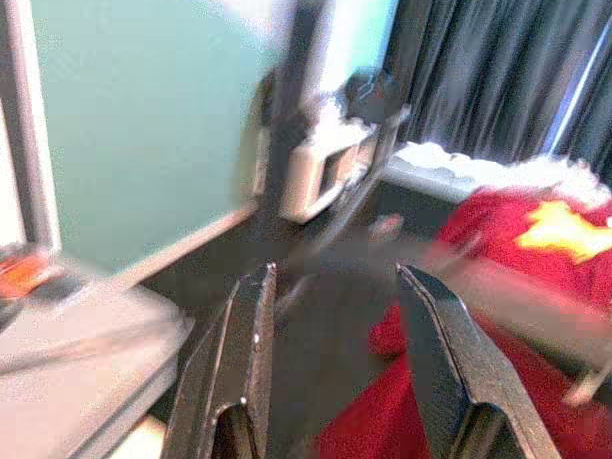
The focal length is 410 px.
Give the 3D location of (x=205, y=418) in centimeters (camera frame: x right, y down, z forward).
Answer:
(-1.6, 3.1, 6.6)

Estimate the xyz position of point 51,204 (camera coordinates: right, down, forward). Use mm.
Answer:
(-666, -66, 1038)

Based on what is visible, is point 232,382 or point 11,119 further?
point 11,119

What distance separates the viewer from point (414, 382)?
0.284ft

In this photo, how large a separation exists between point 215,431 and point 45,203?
1.16m

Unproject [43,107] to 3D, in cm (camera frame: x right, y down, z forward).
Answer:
(-62.3, -29.0, 93.6)

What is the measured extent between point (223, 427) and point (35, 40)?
1083 millimetres

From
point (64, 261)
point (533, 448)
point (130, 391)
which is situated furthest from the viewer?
point (64, 261)

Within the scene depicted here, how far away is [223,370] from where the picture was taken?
0.07m

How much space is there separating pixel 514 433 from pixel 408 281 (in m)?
0.04

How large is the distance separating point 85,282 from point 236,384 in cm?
98.4

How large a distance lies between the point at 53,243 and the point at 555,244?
4.723 ft

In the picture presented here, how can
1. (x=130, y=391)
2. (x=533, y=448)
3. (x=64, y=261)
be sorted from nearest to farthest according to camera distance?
(x=533, y=448) < (x=130, y=391) < (x=64, y=261)

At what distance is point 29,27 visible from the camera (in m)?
0.84

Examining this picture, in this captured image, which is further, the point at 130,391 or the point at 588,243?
the point at 588,243

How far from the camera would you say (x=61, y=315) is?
83.0cm

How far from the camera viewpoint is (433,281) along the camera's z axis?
100 mm

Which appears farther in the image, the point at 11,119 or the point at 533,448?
the point at 11,119

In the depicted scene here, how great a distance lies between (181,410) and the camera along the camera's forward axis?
0.07m

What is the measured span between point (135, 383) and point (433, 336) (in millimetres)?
830

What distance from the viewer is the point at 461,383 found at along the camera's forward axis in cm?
7.1

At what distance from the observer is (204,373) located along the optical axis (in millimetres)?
74

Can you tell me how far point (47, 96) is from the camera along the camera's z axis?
3.062 ft
